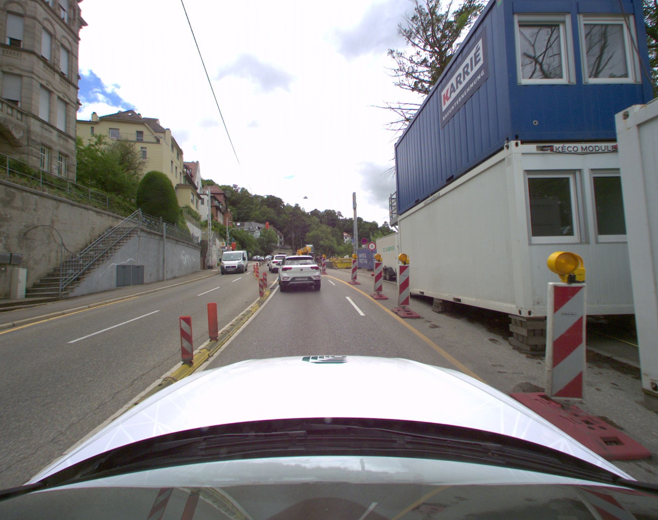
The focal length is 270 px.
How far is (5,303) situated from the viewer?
8.21 meters

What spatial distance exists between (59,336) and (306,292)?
7.42 meters

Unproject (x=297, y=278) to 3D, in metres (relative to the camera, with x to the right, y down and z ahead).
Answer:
(-1.27, 0.72, 10.94)

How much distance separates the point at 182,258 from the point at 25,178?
36.5 ft

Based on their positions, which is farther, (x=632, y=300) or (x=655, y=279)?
(x=632, y=300)

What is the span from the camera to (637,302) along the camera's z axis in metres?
2.85

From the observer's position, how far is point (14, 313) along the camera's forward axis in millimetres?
7962

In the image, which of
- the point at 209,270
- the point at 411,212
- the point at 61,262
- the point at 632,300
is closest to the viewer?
the point at 632,300

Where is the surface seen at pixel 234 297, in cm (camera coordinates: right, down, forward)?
(-370, 143, 1048)

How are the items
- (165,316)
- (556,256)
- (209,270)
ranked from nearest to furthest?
(556,256)
(165,316)
(209,270)

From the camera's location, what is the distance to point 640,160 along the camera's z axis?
2765mm

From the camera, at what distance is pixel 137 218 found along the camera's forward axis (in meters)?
15.3

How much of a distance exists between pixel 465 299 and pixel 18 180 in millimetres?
16225

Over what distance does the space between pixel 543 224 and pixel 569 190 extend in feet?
7.04

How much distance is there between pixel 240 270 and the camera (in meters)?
25.4

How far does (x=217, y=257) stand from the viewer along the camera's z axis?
39.0 m

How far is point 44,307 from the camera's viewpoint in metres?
8.76

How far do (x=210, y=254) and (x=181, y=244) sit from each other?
9922mm

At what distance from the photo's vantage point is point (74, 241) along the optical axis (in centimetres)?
1255

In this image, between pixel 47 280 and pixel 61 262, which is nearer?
pixel 61 262

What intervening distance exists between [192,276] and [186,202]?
2805 centimetres

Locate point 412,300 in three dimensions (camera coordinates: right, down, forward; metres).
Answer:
(2.67, 1.30, 8.89)

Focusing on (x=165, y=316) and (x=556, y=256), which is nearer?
(x=556, y=256)
